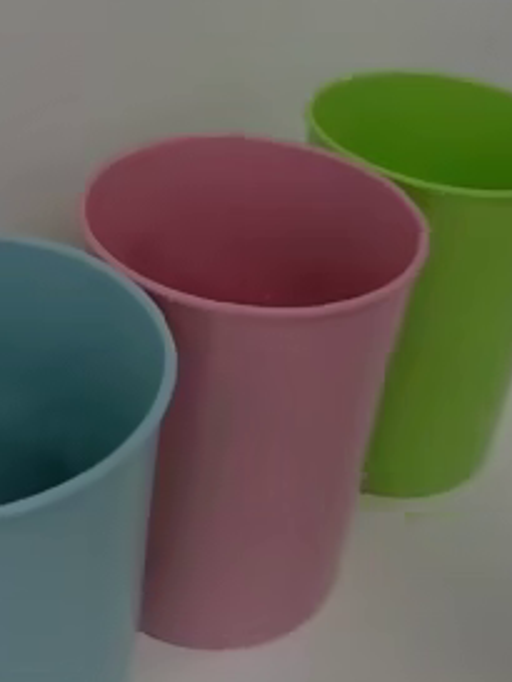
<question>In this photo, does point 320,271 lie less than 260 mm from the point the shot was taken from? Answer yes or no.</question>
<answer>no</answer>
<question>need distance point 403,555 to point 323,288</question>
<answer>172 mm</answer>
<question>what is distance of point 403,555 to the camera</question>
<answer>604 mm</answer>
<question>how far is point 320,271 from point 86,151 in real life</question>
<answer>151 mm</answer>
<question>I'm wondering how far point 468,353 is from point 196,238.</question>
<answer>171 mm</answer>
